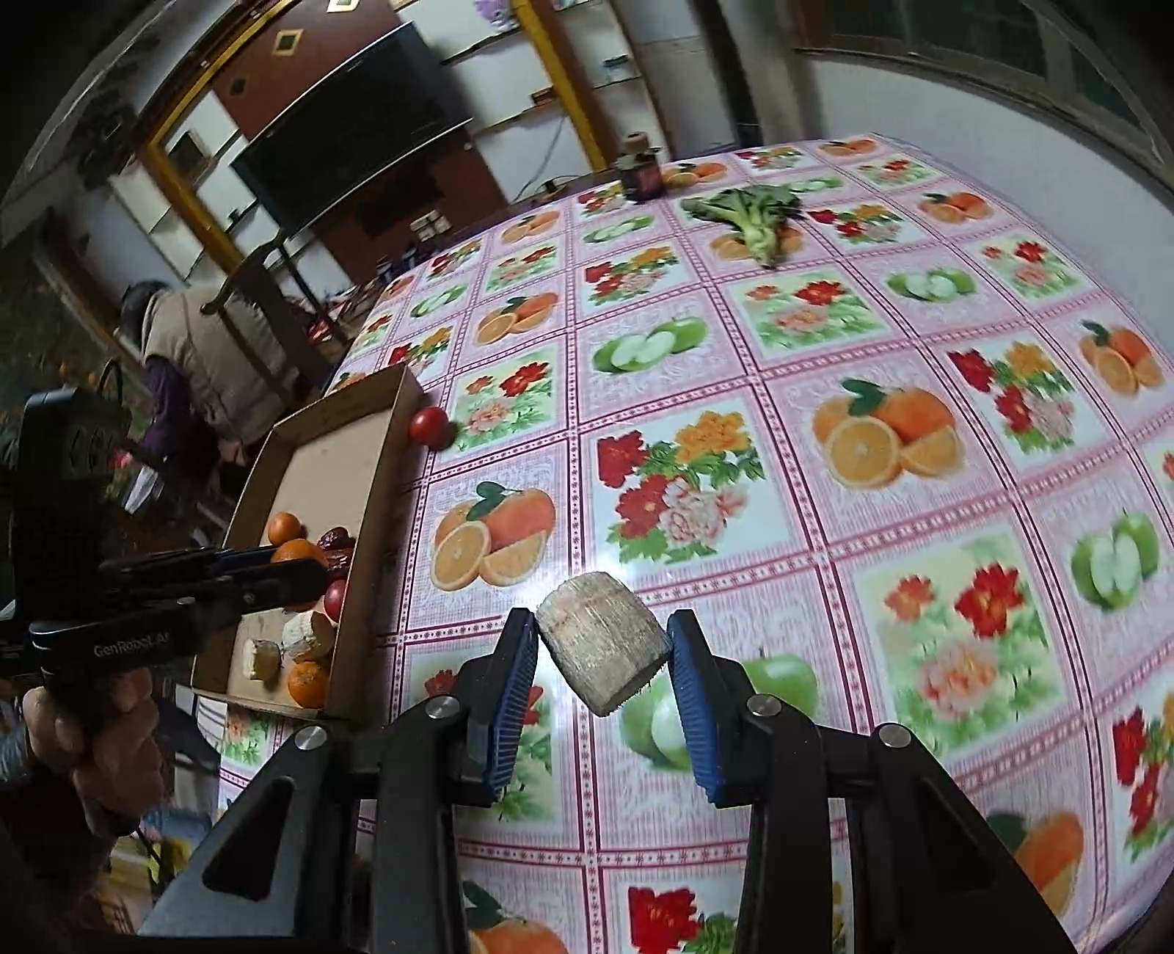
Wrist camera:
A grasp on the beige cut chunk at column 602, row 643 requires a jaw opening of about 2.7 cm.
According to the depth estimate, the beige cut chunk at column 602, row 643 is 10.7 cm from the camera.
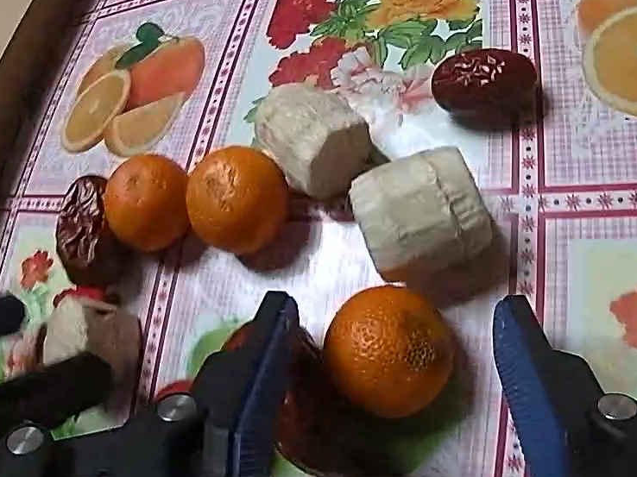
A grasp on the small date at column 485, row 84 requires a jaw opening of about 2.1 cm.
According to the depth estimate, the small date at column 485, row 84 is 15.6 cm from the camera.
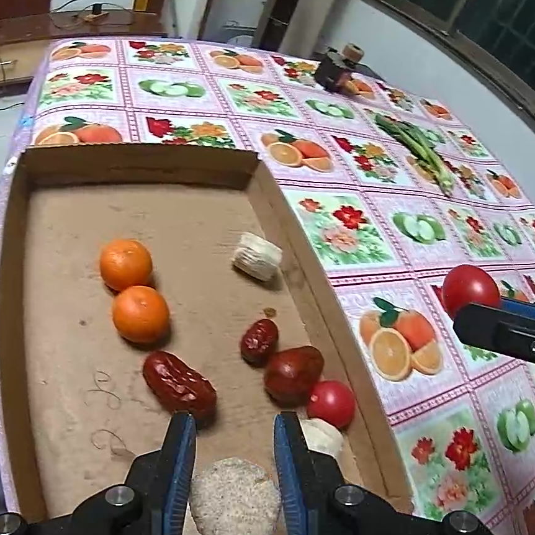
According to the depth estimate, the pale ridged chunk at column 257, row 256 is 26.7 cm from the camera.
